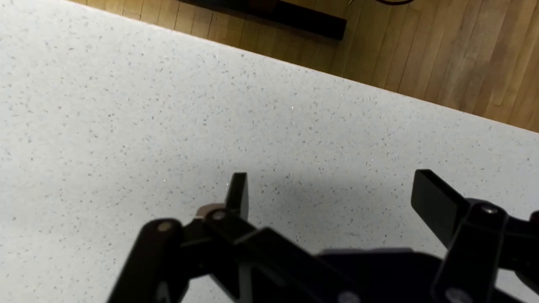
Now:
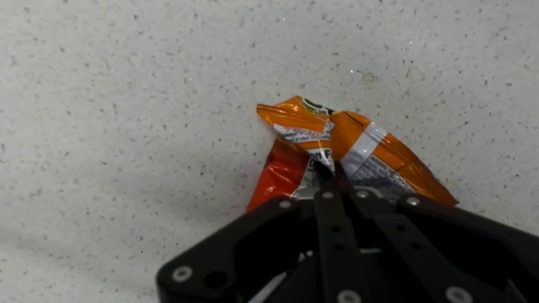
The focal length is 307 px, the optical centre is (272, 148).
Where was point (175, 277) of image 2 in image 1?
on the gripper
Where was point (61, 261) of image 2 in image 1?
out of view
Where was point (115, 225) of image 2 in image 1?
out of view
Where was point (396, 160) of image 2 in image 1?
out of view
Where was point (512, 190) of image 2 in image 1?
out of view
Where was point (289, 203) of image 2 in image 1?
on the gripper
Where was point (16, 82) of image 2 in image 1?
out of view
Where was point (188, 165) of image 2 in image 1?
out of view
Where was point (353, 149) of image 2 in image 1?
out of view
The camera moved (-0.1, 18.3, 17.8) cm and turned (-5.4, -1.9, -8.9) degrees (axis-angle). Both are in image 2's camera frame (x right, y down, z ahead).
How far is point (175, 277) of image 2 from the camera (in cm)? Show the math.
Same point in image 1: it moves with the camera, so can't triangulate
Depth by eye ≈ 8.2 cm
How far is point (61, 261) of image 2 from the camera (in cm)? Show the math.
Same point in image 1: out of view, so can't triangulate
Depth by eye ≈ 20.4 cm
